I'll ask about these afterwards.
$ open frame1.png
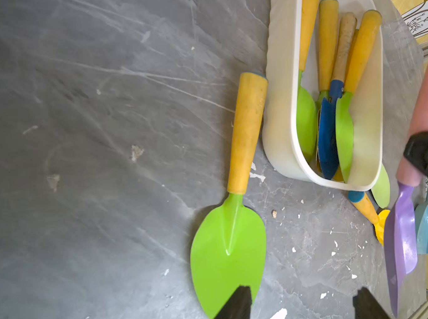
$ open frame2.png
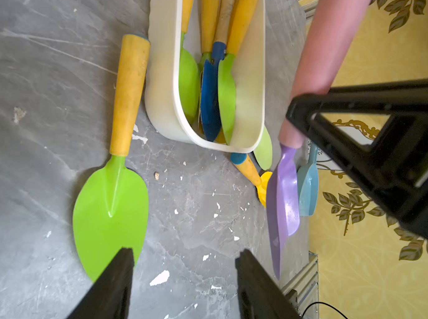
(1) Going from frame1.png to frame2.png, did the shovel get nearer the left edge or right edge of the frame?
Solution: Left edge.
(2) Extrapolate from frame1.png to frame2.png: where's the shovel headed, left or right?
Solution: Left.
